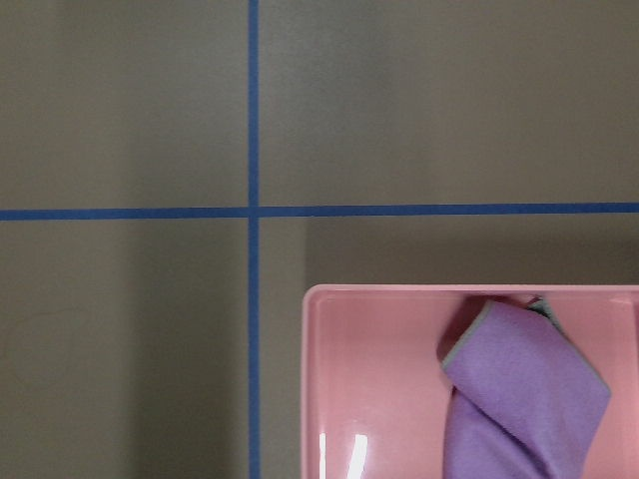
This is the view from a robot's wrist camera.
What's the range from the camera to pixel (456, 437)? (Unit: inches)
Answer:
15.7 in
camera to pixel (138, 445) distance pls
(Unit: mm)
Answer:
418 mm
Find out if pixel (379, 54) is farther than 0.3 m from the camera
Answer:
yep
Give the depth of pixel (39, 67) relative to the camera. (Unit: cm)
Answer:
45.5 cm
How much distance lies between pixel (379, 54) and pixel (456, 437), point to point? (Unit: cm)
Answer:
36.7 cm
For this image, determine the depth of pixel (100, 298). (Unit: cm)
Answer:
43.2 cm
